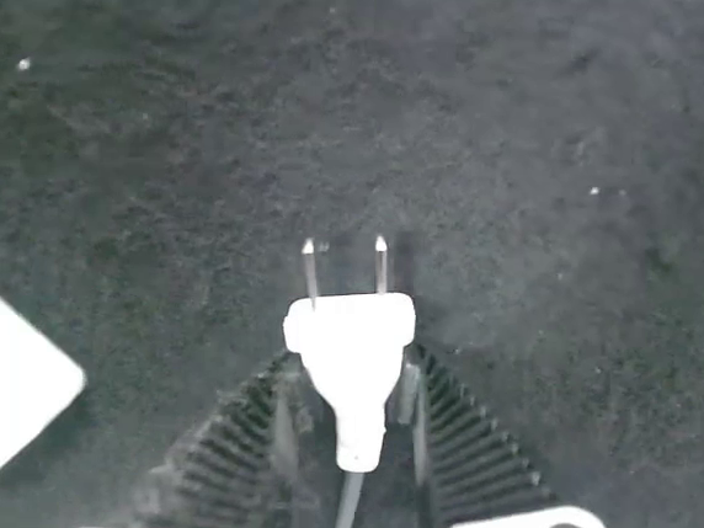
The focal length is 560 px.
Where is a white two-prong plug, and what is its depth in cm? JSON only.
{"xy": [351, 337], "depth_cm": 10.9}
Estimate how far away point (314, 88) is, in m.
0.099
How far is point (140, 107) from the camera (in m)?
0.099
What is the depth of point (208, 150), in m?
0.102
